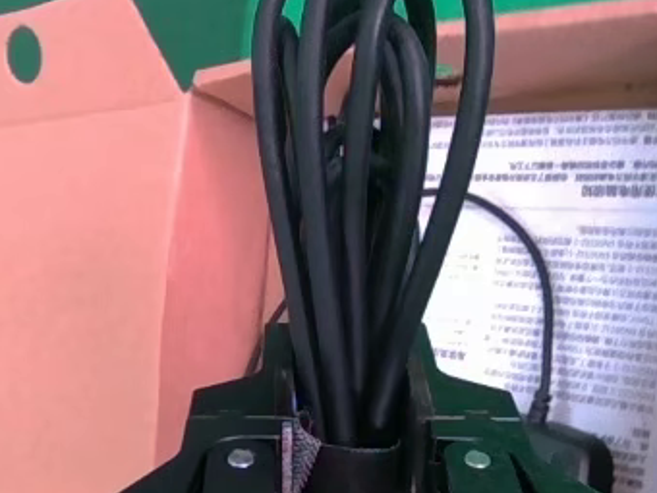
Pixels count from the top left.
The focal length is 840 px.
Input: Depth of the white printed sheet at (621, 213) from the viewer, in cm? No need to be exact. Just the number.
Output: 26
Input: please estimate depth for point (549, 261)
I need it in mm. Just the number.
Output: 268
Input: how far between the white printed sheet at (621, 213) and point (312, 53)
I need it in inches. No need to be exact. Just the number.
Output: 6
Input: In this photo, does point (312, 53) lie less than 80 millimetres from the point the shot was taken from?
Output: no
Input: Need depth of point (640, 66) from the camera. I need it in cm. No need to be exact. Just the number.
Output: 24
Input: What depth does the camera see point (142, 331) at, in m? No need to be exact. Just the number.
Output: 0.30
